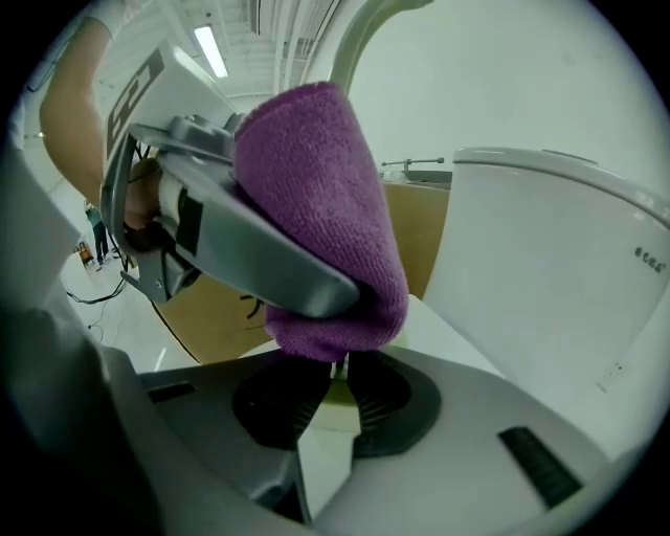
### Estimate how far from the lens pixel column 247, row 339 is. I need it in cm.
35.1

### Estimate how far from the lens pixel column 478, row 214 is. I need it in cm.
19.1

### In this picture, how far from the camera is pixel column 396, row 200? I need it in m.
0.330

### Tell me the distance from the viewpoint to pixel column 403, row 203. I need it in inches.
13.4

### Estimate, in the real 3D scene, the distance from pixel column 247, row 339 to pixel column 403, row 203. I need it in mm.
513

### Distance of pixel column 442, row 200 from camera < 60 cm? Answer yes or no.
yes

